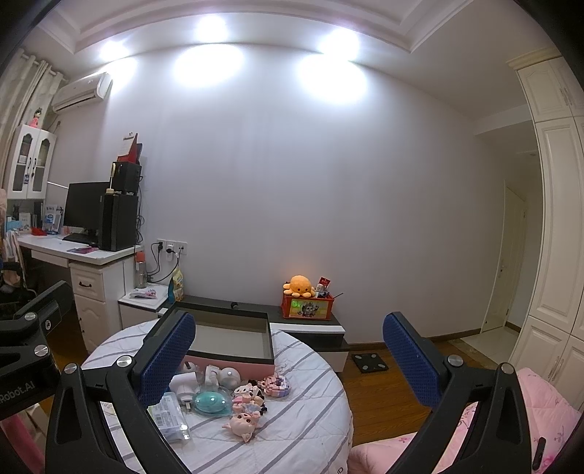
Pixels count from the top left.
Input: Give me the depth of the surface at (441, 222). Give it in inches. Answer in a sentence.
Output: The distance between the lens and the surface at (441, 222) is 68.5 in.
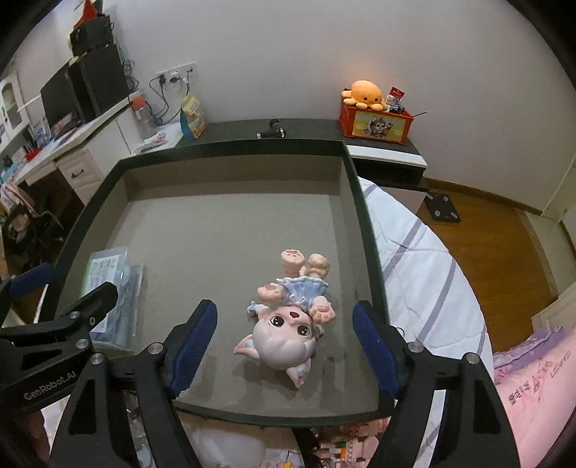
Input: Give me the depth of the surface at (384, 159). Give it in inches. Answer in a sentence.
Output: The distance between the lens and the surface at (384, 159) is 32.2 in.
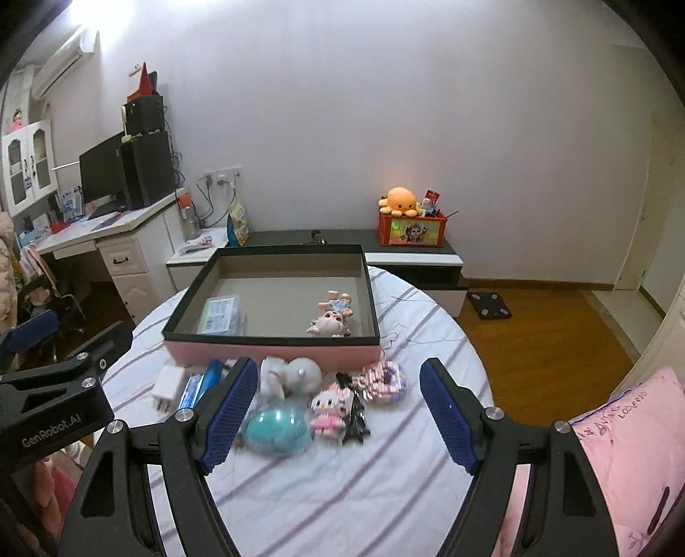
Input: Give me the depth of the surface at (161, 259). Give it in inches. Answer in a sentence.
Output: The distance between the lens and the surface at (161, 259) is 43.0 in.
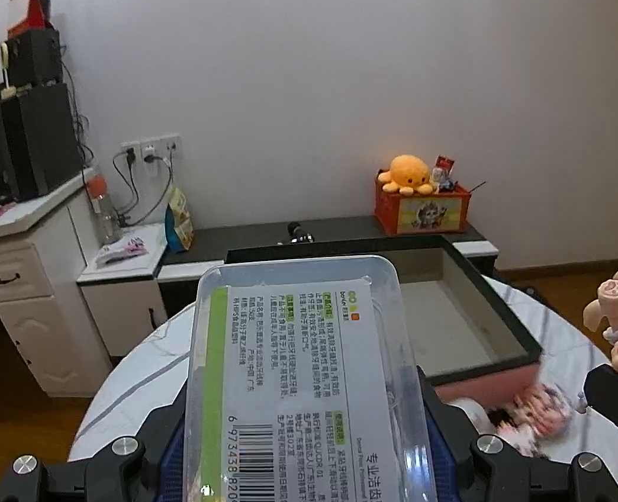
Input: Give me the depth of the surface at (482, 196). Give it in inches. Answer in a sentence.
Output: The distance between the lens and the surface at (482, 196) is 58.8 in.
